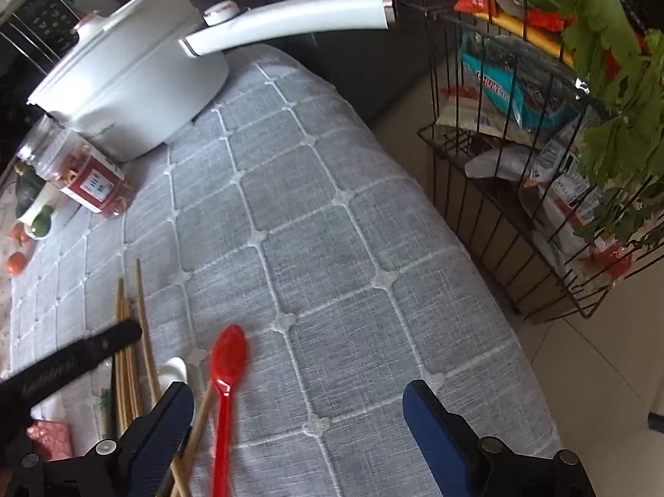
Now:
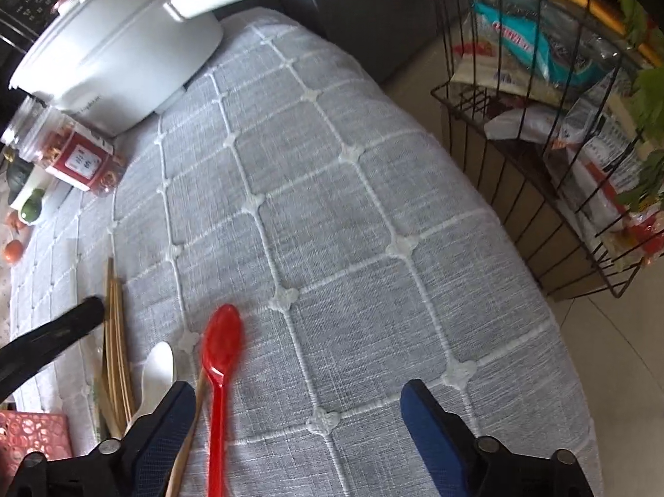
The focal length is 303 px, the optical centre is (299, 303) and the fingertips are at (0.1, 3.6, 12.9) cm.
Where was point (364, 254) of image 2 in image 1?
[352, 285]
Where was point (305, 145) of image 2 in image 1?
[304, 187]
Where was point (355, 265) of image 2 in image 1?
[344, 294]
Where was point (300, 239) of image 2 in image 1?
[298, 271]
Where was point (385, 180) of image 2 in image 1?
[371, 222]
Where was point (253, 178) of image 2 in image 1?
[257, 215]
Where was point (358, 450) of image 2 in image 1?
[347, 450]
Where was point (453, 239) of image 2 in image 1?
[427, 273]
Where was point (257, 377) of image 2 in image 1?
[259, 388]
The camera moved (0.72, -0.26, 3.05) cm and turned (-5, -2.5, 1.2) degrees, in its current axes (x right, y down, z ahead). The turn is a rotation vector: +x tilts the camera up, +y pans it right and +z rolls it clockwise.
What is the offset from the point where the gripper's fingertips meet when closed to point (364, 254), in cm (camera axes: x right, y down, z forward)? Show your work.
Match in image 1: (352, 285)
Lens distortion: small
Without the rotation = (352, 285) rotated by (5, 2.5, -1.2) degrees = (366, 257)
Parallax in y = 257 − 254 = 3 px, too small to triangulate
Depth by eye ≈ 15.7 cm
Right of the camera = (x − centre x) × depth / focal length = (364 − 299) × 15.7 / 303 = 3.4 cm
Down from the camera = (y − centre y) × depth / focal length = (254 − 303) × 15.7 / 303 = -2.5 cm
From the fingertips = (right, down, depth) − fingertips = (3.4, -2.5, 15.7) − (0.1, 3.6, 12.9) = (3.3, -6.1, 2.8) cm
Would the fingertips close on that exact spot? no
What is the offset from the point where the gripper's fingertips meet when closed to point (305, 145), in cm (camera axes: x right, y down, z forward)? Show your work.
Match in image 1: (304, 187)
Lens distortion: too large to triangulate
Depth by eye ≈ 18.4 cm
Right of the camera ≈ 0.4 cm
Down from the camera ≈ -10.7 cm
From the fingertips = (right, down, depth) − fingertips = (0.4, -10.7, 18.4) − (0.1, 3.6, 12.9) = (0.3, -14.3, 5.5) cm
Would the fingertips close on that exact spot? no
